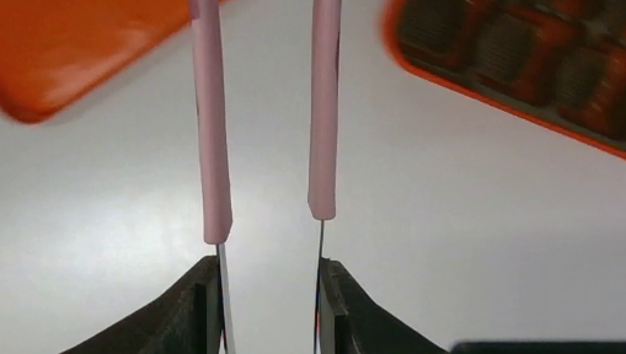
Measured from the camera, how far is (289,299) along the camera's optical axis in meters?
0.359

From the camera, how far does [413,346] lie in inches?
3.18

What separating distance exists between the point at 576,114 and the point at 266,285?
21.4cm

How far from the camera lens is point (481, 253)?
341 millimetres

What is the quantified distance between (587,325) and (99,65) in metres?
0.351

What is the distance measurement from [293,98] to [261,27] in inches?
1.74

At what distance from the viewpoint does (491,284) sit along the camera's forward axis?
347mm

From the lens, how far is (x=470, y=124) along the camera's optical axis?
12.49 inches

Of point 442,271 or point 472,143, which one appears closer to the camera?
point 472,143

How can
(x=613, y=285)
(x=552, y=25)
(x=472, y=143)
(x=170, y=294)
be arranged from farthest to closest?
(x=613, y=285) > (x=472, y=143) > (x=552, y=25) > (x=170, y=294)

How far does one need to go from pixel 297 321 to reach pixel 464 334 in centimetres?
11.4

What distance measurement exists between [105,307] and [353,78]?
23.5 cm

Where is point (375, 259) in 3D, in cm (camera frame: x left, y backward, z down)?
(-4.0, -34.7, 5.4)

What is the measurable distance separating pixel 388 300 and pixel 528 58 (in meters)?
0.174

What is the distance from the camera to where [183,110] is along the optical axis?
1.061ft

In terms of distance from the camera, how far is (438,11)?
28.8 cm

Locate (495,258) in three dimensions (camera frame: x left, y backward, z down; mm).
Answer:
(-115, -342, 52)

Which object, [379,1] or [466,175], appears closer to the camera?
[379,1]

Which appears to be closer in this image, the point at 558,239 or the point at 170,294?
the point at 170,294

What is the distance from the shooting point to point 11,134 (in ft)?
1.097

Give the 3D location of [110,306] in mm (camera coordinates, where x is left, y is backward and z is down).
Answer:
(144, -369, 92)

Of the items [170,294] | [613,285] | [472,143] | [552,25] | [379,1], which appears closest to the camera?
[170,294]

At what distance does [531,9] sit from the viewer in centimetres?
25.9
